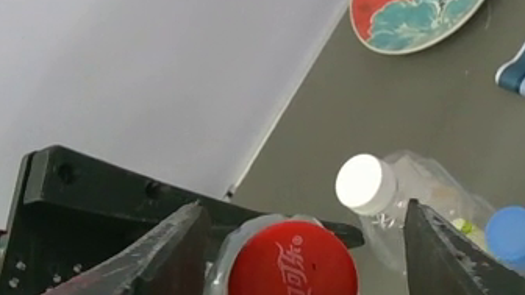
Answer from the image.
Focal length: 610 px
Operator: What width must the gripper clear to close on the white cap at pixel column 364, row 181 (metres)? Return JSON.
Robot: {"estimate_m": 0.043}
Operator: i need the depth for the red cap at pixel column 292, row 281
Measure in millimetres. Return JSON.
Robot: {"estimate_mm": 141}
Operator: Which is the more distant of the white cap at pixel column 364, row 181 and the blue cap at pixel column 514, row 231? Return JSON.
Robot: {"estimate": "white cap"}
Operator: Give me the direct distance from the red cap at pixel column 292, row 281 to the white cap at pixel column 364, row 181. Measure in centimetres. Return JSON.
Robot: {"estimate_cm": 28.2}
